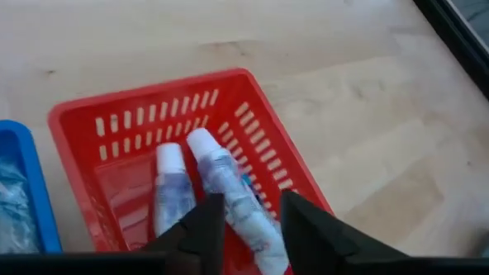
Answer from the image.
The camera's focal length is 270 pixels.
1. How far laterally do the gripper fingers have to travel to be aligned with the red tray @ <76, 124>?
0.080 m to the left
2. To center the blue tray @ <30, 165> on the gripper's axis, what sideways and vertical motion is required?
0.083 m to the left / 0.017 m up
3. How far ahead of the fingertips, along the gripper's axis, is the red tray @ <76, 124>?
about 0.024 m
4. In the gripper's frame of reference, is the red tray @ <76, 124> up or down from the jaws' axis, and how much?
0.025 m up
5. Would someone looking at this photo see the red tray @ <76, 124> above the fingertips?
yes
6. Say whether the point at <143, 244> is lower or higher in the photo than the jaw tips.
lower
